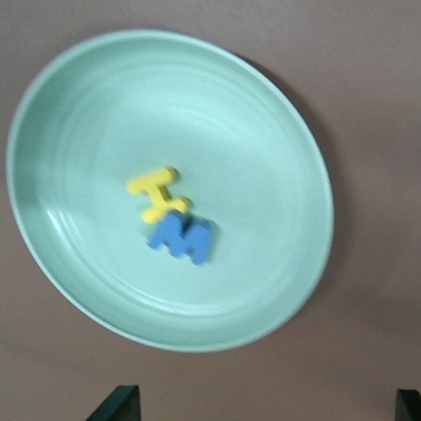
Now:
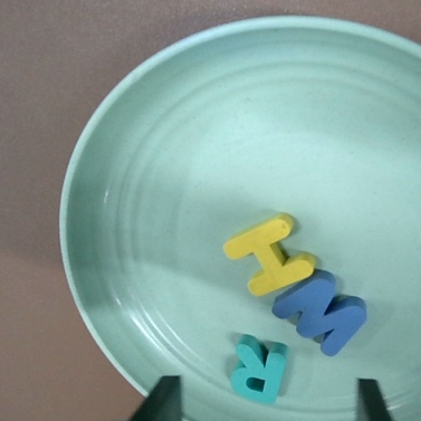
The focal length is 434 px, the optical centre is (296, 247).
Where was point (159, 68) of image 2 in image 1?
[83, 56]
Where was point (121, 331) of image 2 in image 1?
[47, 242]
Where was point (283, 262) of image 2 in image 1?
[166, 201]
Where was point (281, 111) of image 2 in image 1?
[167, 93]
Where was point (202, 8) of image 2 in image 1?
[118, 20]
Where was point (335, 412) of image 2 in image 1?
[204, 318]
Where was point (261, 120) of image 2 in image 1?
[154, 97]
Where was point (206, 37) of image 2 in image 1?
[113, 39]
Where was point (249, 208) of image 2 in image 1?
[145, 158]
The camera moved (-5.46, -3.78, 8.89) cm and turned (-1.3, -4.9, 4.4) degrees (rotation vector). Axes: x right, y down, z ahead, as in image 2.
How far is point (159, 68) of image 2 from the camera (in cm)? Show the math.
Same point in image 1: (83, 56)
Lens distortion: small
Corrected for the turn = (83, 56) rotated by (1.3, 4.9, -4.4) degrees = (112, 67)
Disparity in x = 112 − 159 = -47 px
Pixels from centre = 112 − 296 = -184 px
Depth = (focal length × move right − pixels from centre × move ahead) / disparity = (434 × (-5.46) − (-184) × 8.89) / (-47) = (-2369.64 − (-1635.76)) / (-47) = -733.88 / (-47) = 15.6 cm
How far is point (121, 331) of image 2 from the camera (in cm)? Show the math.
Same point in image 1: (47, 242)
Lens distortion: small
Corrected for the turn = (47, 242) rotated by (1.3, 4.9, -4.4) degrees = (94, 249)
Disparity in y = 249 − 331 = -82 px
Pixels from centre = 249 − 247 = 2 px
Depth = (focal length × move down − pixels from centre × move ahead) / disparity = (434 × (-3.78) − 2 × 8.89) / (-82) = (-1640.52 − 17.78) / (-82) = -1658.3 / (-82) = 20.2 cm
